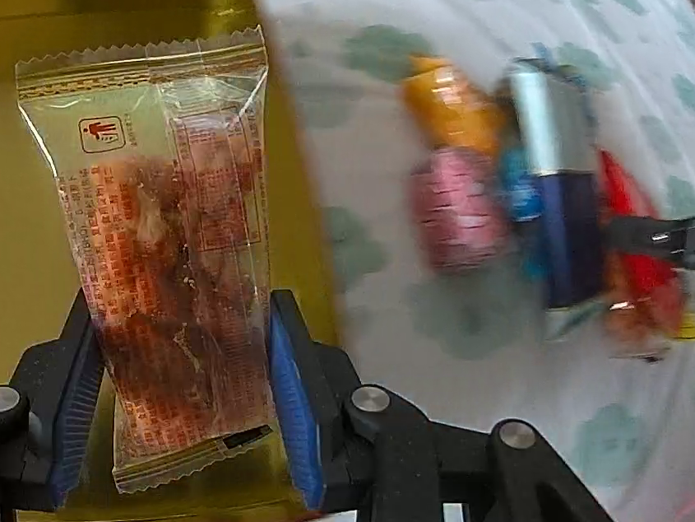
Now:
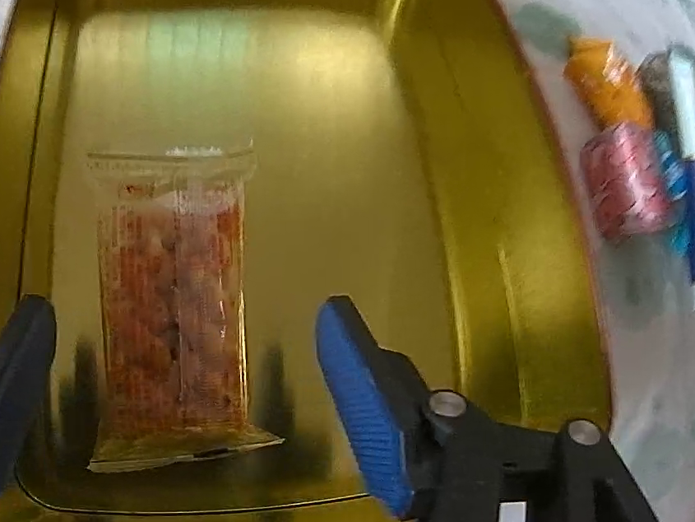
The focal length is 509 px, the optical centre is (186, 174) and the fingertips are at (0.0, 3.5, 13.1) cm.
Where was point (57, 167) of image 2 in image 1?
out of view
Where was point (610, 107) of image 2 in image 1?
[446, 129]
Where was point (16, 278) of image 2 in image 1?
out of view
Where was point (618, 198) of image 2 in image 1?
[442, 228]
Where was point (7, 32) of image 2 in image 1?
out of view
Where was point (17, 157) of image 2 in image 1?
out of view
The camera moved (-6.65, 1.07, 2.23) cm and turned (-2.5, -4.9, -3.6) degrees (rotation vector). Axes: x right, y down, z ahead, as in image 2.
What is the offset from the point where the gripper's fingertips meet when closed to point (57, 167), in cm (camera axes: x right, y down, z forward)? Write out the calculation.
Match in image 1: out of view, so can't triangulate
Depth ≈ 17.8 cm
Right of the camera = (x - centre x) × depth / focal length = (57 - 186) × 17.8 / 509 = -4.5 cm
Down from the camera = (y - centre y) × depth / focal length = (167 - 174) × 17.8 / 509 = -0.2 cm
Offset = (right, down, depth) - fingertips = (-4.5, -0.2, 17.8) - (0.0, 3.5, 13.1) = (-4.5, -3.7, 4.7) cm
If I closed now, would that point be between the fingertips? no
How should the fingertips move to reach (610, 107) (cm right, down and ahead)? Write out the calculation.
Match in image 1: (446, 129)
Lens distortion: too large to triangulate
Depth ≈ 18.5 cm
Right of the camera ≈ 21.0 cm
Down from the camera ≈ -3.3 cm
Offset = (right, down, depth) - fingertips = (21.0, -3.3, 18.5) - (0.0, 3.5, 13.1) = (21.0, -6.8, 5.4) cm
If I closed now, would that point be between the fingertips? no
